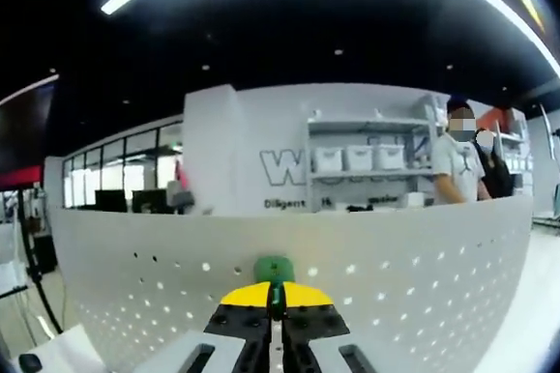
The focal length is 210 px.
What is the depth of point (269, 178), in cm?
266.8
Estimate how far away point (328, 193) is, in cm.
249.3
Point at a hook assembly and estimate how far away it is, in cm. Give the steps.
Location: (274, 269)
Edges: (253, 269), (293, 269)
Apparent size = 293 - 253 = 40 px
True size ~ 2.6 cm
Depth = focal length * true size / apparent size = 210 * 2.6 / 40 = 13.7 cm
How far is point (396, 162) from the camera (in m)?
1.82
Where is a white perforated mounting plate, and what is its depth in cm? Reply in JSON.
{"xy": [427, 277], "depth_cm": 11.6}
